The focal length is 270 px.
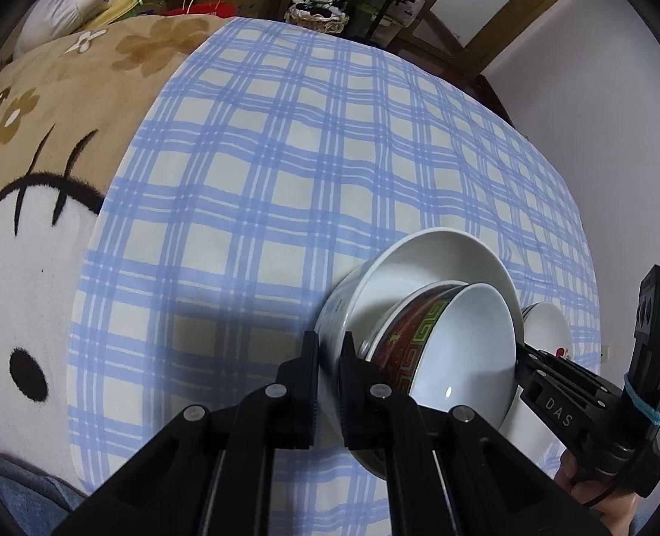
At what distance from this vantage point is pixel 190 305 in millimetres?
145

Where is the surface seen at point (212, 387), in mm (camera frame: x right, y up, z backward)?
(-71, -72, -137)

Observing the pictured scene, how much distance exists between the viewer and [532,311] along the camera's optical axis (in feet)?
0.646

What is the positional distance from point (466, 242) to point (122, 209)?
0.231 m

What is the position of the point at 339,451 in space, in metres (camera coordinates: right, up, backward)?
(0.006, -0.126, -0.151)

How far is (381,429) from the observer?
67 mm

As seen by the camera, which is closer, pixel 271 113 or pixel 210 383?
pixel 210 383

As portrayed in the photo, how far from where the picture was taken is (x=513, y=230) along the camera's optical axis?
0.877ft

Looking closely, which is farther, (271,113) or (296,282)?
(271,113)

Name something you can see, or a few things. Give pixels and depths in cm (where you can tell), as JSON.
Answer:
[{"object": "white wall", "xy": [615, 98]}, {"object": "brown cartoon-face blanket", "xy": [45, 171]}, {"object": "smaller bowl", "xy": [460, 340], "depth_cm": 14.9}, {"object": "large white bowl", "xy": [434, 266], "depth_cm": 16.7}]

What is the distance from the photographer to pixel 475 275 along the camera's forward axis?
0.167 meters

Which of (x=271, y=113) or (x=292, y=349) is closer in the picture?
(x=292, y=349)

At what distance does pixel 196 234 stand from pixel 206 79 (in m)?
0.162

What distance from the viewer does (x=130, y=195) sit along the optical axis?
145mm

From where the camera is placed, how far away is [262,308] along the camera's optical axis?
6.26 inches

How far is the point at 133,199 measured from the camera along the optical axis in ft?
0.478

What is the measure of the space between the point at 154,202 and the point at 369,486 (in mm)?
260

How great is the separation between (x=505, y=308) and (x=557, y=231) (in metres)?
0.343
